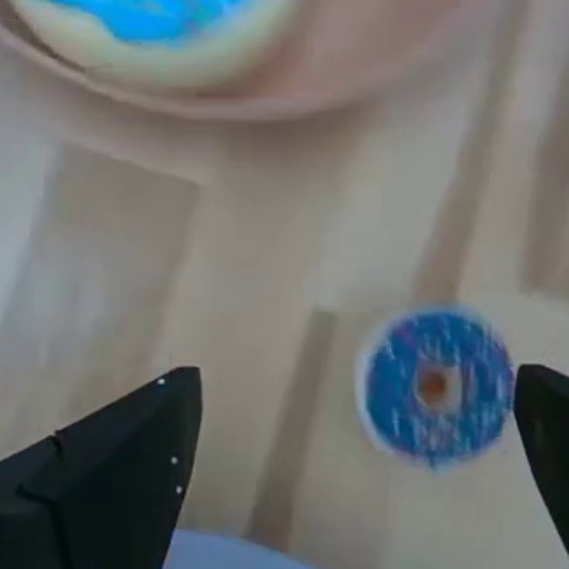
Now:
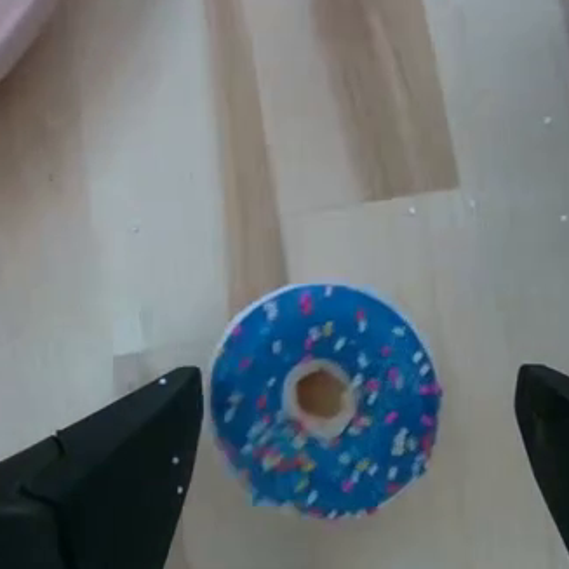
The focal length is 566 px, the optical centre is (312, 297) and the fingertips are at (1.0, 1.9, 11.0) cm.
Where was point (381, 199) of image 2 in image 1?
[528, 288]
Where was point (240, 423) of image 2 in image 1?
[380, 384]
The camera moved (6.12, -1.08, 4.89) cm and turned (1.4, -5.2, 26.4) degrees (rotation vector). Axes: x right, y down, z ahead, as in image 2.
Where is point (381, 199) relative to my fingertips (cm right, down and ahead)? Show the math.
Match in image 1: (528, 288)
Lens distortion: small
With the camera's turn undone = (528, 288) rotated by (-1.4, 5.2, -26.4) degrees = (562, 191)
Disparity in x = 562 − 381 = 181 px
Pixels from centre = 562 − 312 = 250 px
Depth = (focal length × move right − pixels from centre × move ahead) / disparity = (566 × 6.12 − 250 × 4.89) / 181 = (3463.92 − 1222.5) / 181 = 2241.42 / 181 = 12.4 cm
Right of the camera = (x − centre x) × depth / focal length = (381 − 312) × 12.4 / 566 = 1.5 cm
Down from the camera = (y − centre y) × depth / focal length = (199 − 297) × 12.4 / 566 = -2.1 cm
From the fingertips = (right, down, depth) − fingertips = (1.5, -2.1, 12.4) − (1.0, 1.9, 11.0) = (0.5, -4.0, 1.4) cm
Between the fingers? no
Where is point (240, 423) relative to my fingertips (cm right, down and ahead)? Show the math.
Match in image 1: (380, 384)
Lens distortion: small
With the camera's turn undone = (380, 384) rotated by (-1.4, 5.2, -26.4) degrees = (467, 347)
Disparity in x = 467 − 240 = 227 px
Pixels from centre = 467 − 312 = 155 px
Depth = (focal length × move right − pixels from centre × move ahead) / disparity = (566 × 6.12 − 155 × 4.89) / 227 = (3463.92 − 757.95) / 227 = 2705.97 / 227 = 11.9 cm
Right of the camera = (x − centre x) × depth / focal length = (240 − 312) × 11.9 / 566 = -1.5 cm
Down from the camera = (y − centre y) × depth / focal length = (423 − 297) × 11.9 / 566 = 2.6 cm
From the fingertips = (right, down, depth) − fingertips = (-1.5, 2.6, 11.9) − (1.0, 1.9, 11.0) = (-2.5, 0.7, 0.9) cm
Between the fingers? maybe
